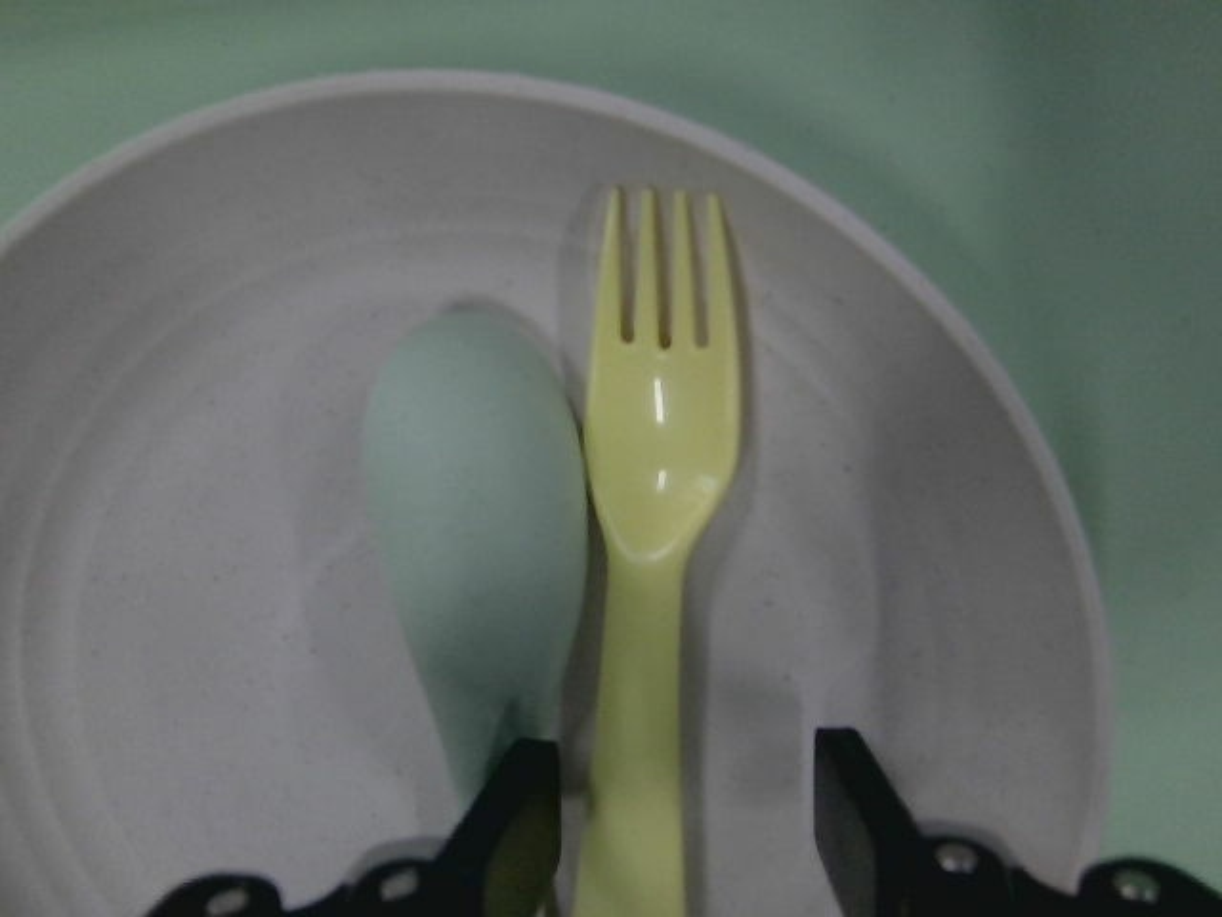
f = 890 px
<question>From where this photo was taken, how far away is the fork? Tell me briefly.</question>
<answer>It's roughly 148 millimeters from the lens.</answer>
<question>how long is the grey-green spoon
Tell me briefly.</question>
<answer>I'd put the grey-green spoon at 75 millimeters.</answer>
<question>Width of the grey-green spoon please. Tell me briefly.</question>
<answer>I'd put it at 35 millimeters.</answer>
<question>What's the camera depth reading for the plate? Tell me briefly.</question>
<answer>157 millimeters.</answer>
